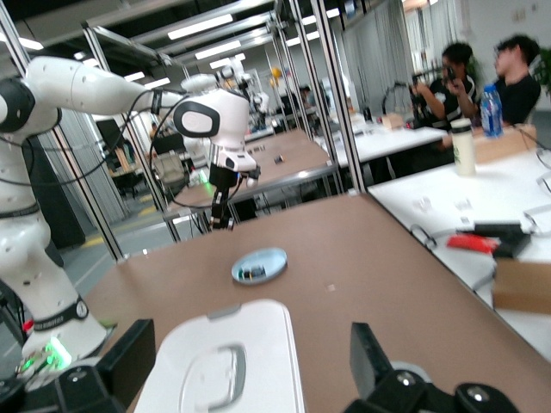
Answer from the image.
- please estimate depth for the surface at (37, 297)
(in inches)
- 31 in
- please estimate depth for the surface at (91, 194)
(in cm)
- 145 cm
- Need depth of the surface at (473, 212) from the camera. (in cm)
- 102 cm
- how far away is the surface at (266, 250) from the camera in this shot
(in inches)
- 45 in
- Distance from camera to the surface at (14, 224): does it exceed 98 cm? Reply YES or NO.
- NO
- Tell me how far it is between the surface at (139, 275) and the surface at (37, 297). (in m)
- 0.51 m
